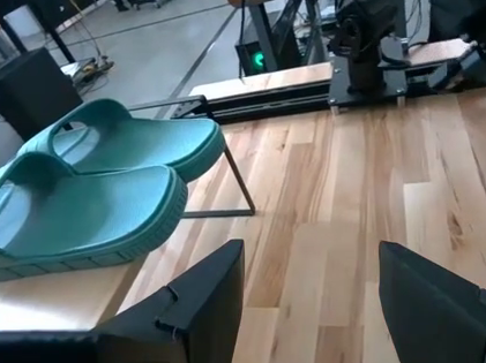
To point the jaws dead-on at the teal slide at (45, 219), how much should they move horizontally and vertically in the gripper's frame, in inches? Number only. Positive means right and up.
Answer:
-8.4, -2.9
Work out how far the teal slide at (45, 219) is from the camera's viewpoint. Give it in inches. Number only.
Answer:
12.5
